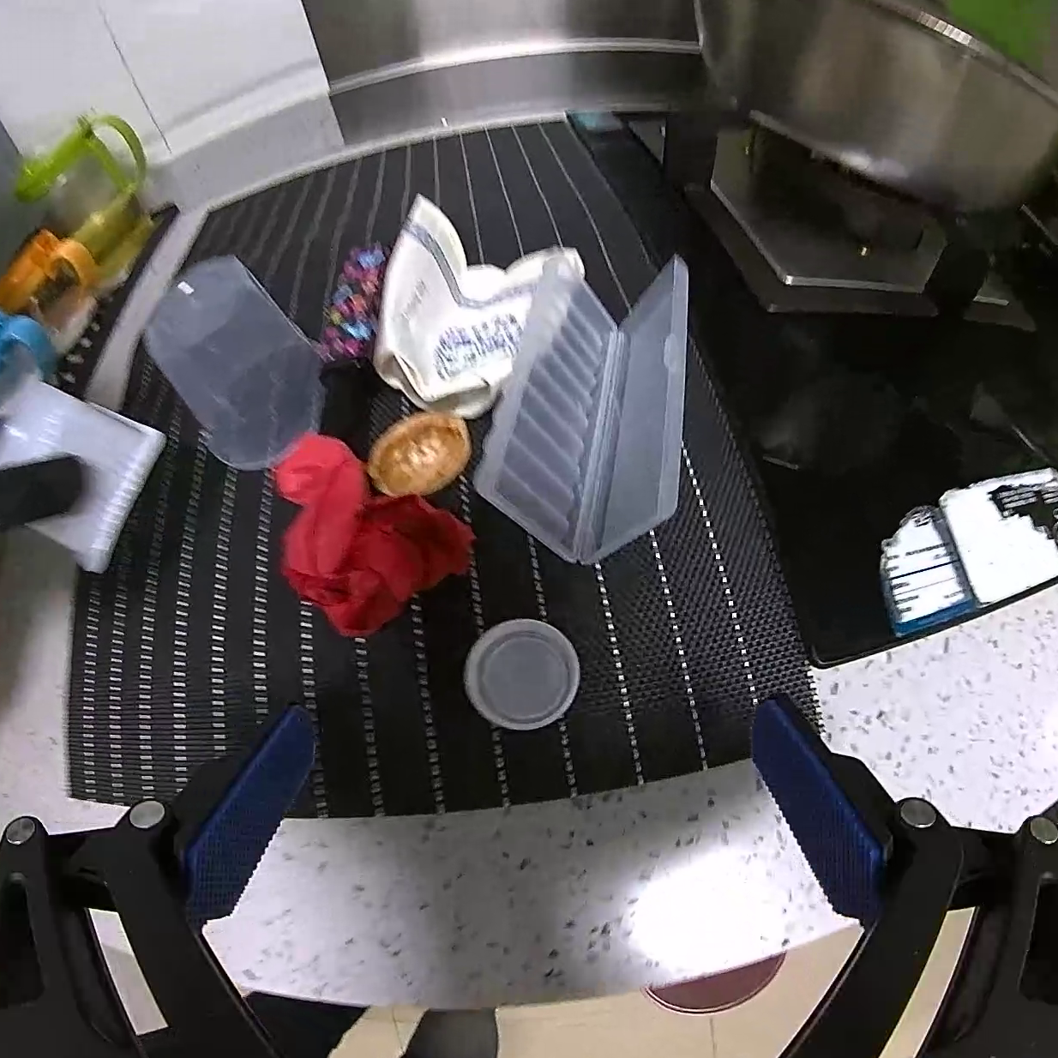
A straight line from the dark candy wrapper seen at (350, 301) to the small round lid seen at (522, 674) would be 6.6 inches long.
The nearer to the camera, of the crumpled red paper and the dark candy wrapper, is the crumpled red paper.
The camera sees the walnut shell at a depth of 6.9 inches.
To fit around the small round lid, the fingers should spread 1.3 inches.
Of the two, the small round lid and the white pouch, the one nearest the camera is the small round lid.
